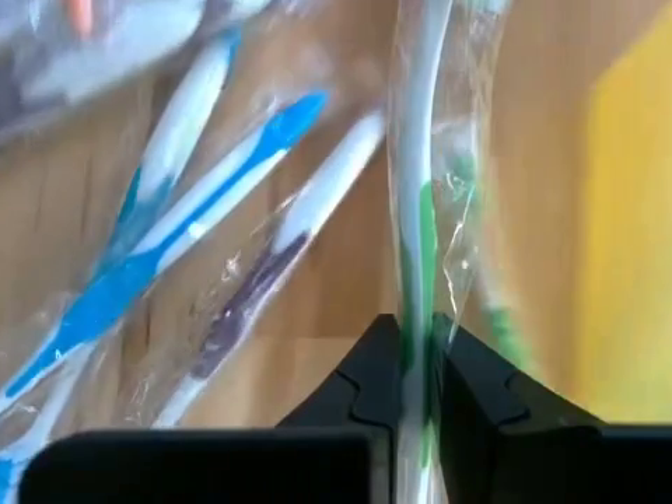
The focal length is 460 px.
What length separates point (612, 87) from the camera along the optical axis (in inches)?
6.87

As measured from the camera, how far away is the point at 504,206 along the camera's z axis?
0.169 meters

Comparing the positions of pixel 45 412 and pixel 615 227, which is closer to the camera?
pixel 45 412

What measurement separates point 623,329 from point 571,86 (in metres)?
0.100

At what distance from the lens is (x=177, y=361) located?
0.157 m

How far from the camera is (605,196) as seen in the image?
17.2cm

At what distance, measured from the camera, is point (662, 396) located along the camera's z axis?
0.166 m

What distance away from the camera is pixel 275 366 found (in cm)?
16.0

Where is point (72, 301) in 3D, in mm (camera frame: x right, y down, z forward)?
(-86, 16, 155)

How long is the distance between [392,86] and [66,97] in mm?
109

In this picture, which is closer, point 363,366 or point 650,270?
point 363,366

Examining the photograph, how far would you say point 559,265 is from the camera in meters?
0.170

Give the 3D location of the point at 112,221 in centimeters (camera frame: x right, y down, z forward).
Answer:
(-7.5, -1.0, 15.8)

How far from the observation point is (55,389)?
0.147 metres

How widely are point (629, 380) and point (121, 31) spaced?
0.220 m

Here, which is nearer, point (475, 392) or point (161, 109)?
point (475, 392)

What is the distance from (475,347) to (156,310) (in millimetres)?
115
